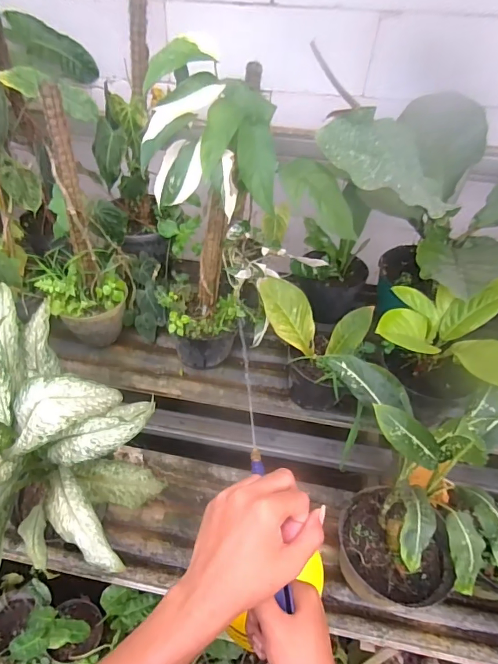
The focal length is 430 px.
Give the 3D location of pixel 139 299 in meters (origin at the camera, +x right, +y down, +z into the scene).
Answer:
(-0.269, -0.074, 1.054)

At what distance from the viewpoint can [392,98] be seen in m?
1.457

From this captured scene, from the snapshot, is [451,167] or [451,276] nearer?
[451,276]

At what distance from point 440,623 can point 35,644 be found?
99.5 centimetres

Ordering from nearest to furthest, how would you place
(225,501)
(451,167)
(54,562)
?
(225,501) → (54,562) → (451,167)

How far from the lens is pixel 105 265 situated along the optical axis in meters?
1.071

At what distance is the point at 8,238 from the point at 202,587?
0.940m

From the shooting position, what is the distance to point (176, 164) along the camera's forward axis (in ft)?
2.496

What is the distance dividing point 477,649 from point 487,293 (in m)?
0.761

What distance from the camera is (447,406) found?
853 millimetres

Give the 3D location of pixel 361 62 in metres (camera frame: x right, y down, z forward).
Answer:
(0.330, -0.793, 1.420)

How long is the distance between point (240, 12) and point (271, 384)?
1098 millimetres

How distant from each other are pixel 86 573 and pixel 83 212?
33.01 inches

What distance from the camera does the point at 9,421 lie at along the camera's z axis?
69.6 cm

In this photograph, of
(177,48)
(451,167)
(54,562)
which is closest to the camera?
(177,48)

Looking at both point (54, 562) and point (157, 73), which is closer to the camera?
point (157, 73)

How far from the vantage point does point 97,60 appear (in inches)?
58.18

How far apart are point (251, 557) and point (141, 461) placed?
951 millimetres

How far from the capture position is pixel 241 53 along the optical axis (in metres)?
1.425

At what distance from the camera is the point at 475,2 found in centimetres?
131.6

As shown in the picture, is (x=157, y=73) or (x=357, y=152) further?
(x=357, y=152)

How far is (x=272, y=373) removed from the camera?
1.064 meters

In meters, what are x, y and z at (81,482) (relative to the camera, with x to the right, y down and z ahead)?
(-0.291, 0.263, 0.711)
